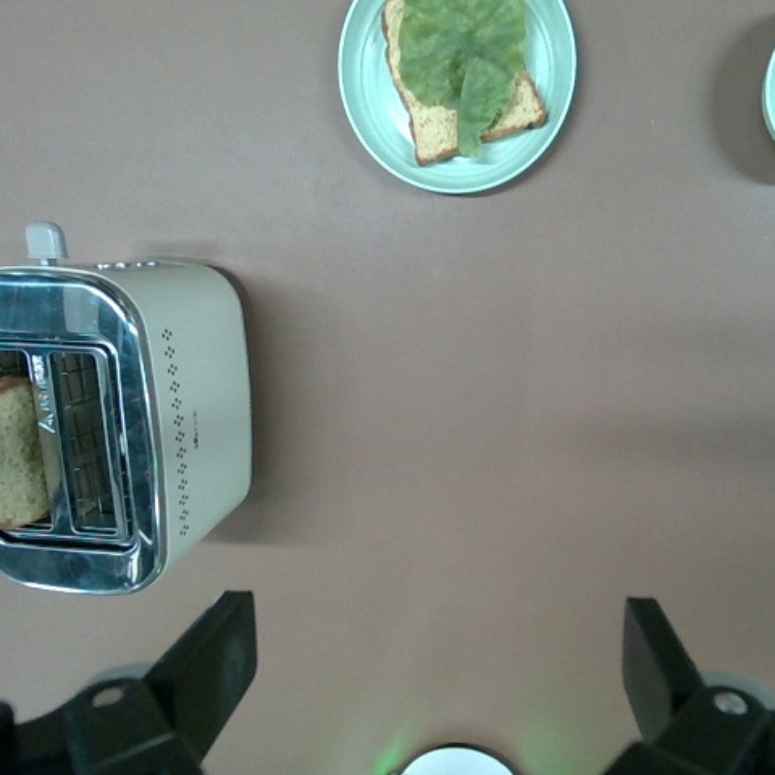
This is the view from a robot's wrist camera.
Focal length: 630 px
<question>What is the forward (approach-axis) distance from the jaw tips to the bread slice at (2, 491)?
[a] 88.2 cm
[b] 28.3 cm
[c] 50.0 cm
[d] 155.8 cm</question>
<answer>[b]</answer>
<question>gripper to the bread slice at (2, 491): go left or go right?
[a] left
[b] right</question>
<answer>[a]</answer>
<question>fingertips—the toaster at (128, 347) distance?
[a] 19.1 cm
[b] 72.5 cm
[c] 141.2 cm
[d] 37.2 cm</question>
<answer>[d]</answer>
